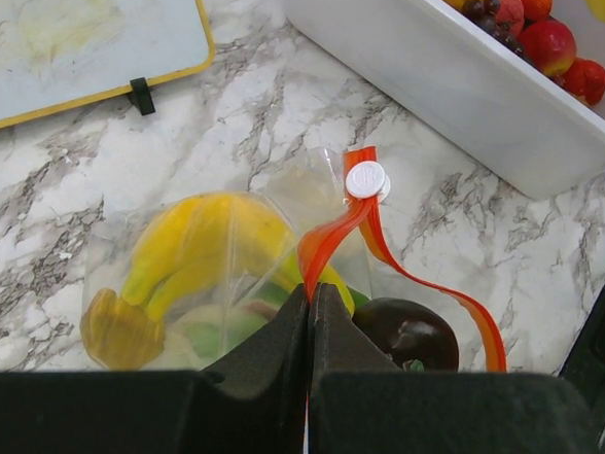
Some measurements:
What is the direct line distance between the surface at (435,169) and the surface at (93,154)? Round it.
34 cm.
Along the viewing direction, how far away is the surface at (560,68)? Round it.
52 cm.
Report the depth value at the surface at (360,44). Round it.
46 cm.
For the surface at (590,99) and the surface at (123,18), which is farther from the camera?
The surface at (590,99).
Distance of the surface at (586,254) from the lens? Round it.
49 cm.
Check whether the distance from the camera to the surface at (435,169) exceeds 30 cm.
Yes.
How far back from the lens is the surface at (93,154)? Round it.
40 cm.
